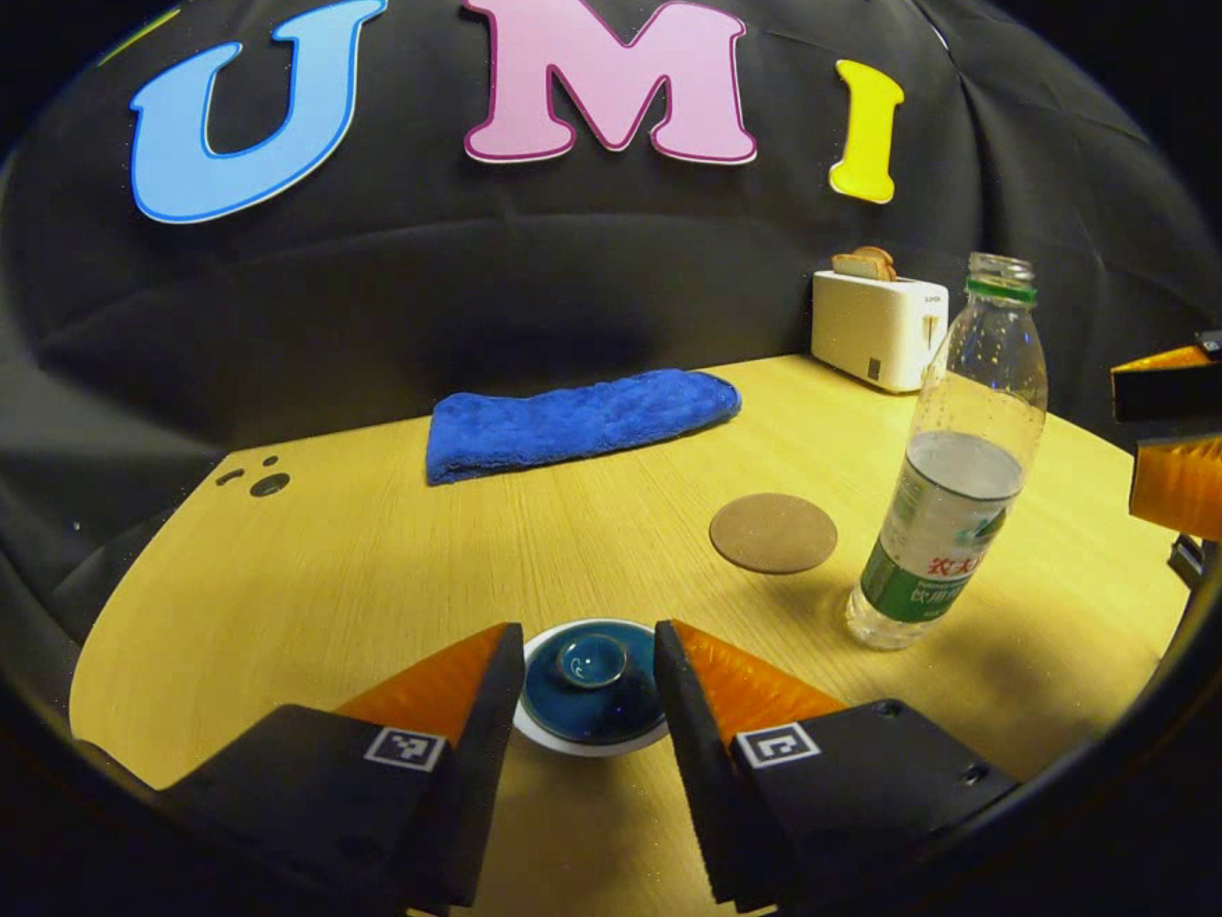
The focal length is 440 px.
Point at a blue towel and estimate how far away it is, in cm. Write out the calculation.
Location: (495, 432)
Edge pixels: (428, 442), (730, 386)
Size in the image = sqrt((730 - 428)^2 + (442 - 386)^2) = 307 px
Actual size: about 34.0 cm
Distance from the camera = focal length * actual size / size in the image = 440 * 34.0 / 307 = 48.7 cm
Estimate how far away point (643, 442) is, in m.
0.440
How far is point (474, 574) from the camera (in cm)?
28.6
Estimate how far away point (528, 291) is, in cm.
48.6
